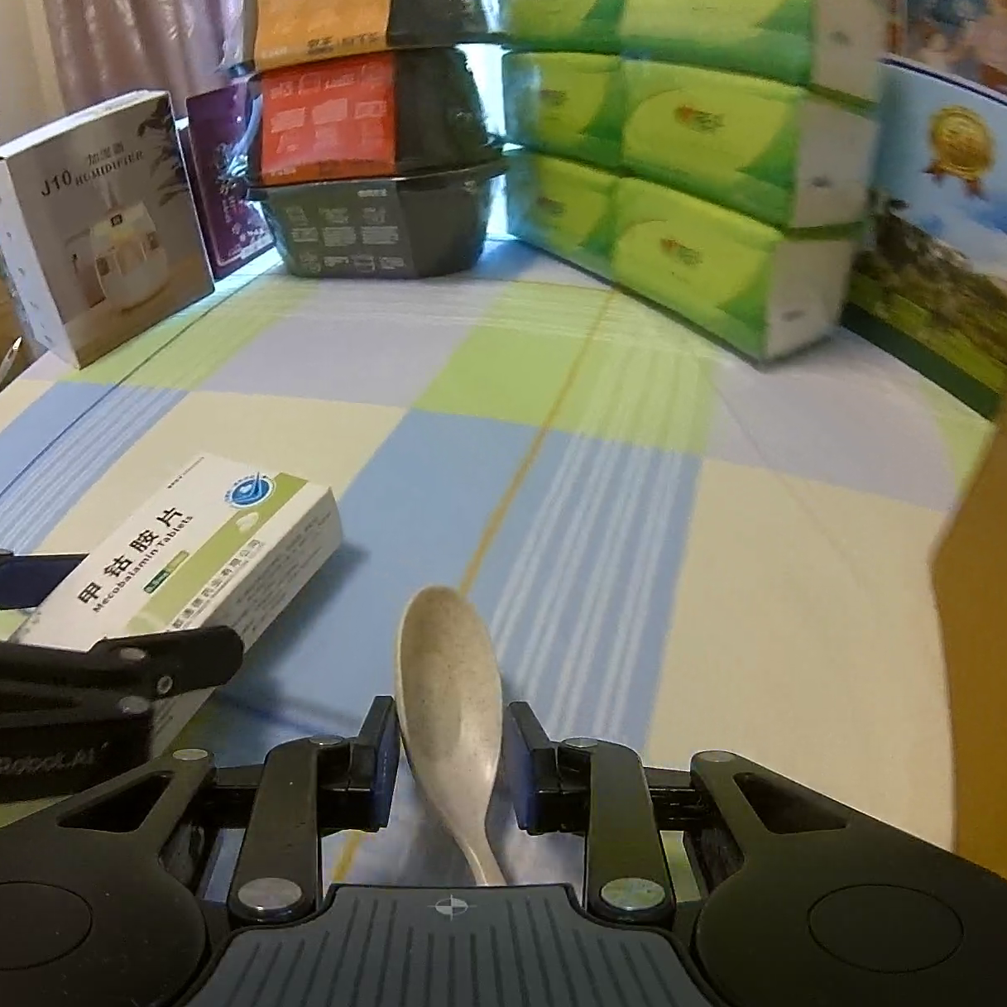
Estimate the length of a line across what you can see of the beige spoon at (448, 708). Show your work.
Real span ≈ 5.9 cm
Edge pixels: (448, 587), (450, 833)
Span in pixels = sqrt((450 - 448)^2 + (833 - 587)^2) = 246 px
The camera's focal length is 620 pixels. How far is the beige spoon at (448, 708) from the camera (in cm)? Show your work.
Distance from the camera = focal length * real span / span in pixels = 620 * 5.9 / 246 = 14.9 cm
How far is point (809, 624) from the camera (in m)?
0.201
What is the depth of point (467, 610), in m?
0.154
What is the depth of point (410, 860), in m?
0.160
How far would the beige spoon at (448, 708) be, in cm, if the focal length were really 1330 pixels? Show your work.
Distance from the camera = focal length * real span / span in pixels = 1330 * 5.9 / 246 = 31.9 cm
